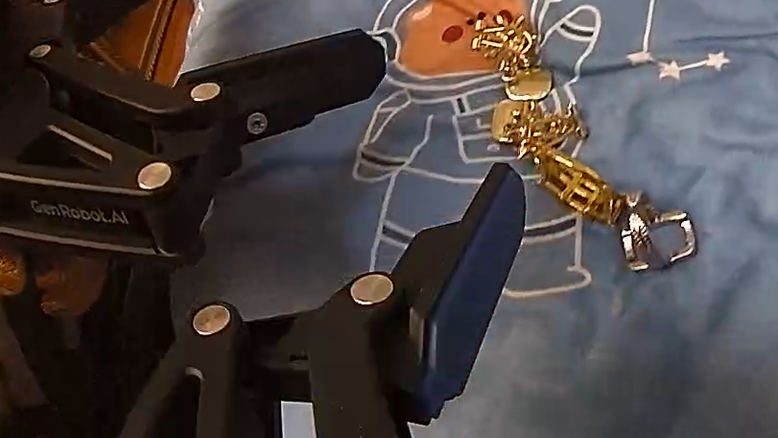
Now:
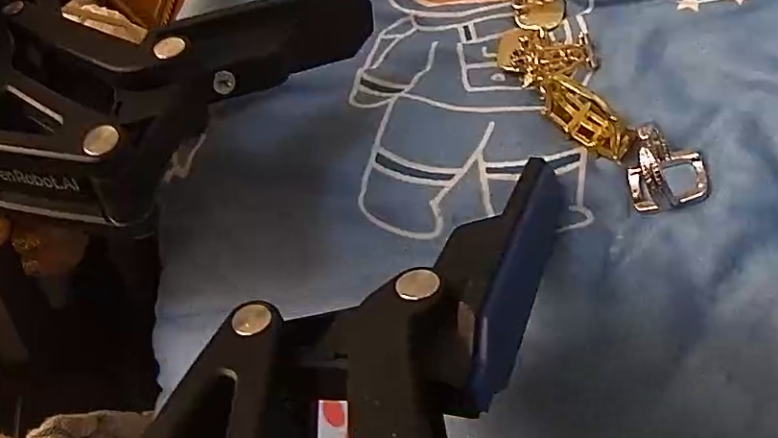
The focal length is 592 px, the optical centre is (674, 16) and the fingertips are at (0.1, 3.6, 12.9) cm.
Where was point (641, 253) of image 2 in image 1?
[636, 309]
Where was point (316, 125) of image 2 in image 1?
[327, 193]
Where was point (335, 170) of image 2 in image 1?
[347, 240]
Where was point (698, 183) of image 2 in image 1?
[686, 242]
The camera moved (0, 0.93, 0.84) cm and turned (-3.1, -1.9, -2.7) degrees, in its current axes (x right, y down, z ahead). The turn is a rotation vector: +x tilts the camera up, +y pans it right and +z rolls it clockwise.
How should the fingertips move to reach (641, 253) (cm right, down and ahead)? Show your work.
Same point in image 1: (636, 309)
Lens distortion: too large to triangulate
Estimated depth ≈ 11.2 cm
Right of the camera ≈ -0.7 cm
Down from the camera ≈ 4.7 cm
From the fingertips = (right, down, depth) - fingertips = (-0.7, 4.7, 11.2) - (0.1, 3.6, 12.9) = (-0.8, 1.1, -1.7) cm
Would closing now pinch that exact spot? yes
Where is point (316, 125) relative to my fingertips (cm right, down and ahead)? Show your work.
Same point in image 1: (327, 193)
Lens distortion: too large to triangulate
Estimated depth ≈ 13.2 cm
Right of the camera ≈ -9.4 cm
Down from the camera ≈ 2.8 cm
From the fingertips = (right, down, depth) - fingertips = (-9.4, 2.8, 13.2) - (0.1, 3.6, 12.9) = (-9.5, -0.8, 0.3) cm
Would closing now pinch that exact spot? no
